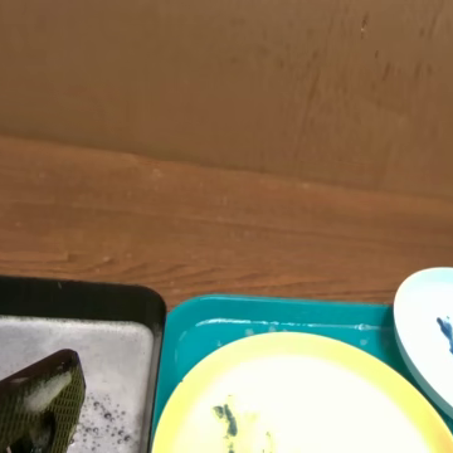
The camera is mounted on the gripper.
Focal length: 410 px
- left or right of the jaws: the turquoise tray at pixel column 214, row 320
- left
- Project the fingertip-to-turquoise tray at pixel column 214, row 320 vector onto the approach axis: how long is it, in centimeters?
- around 19.7 centimeters
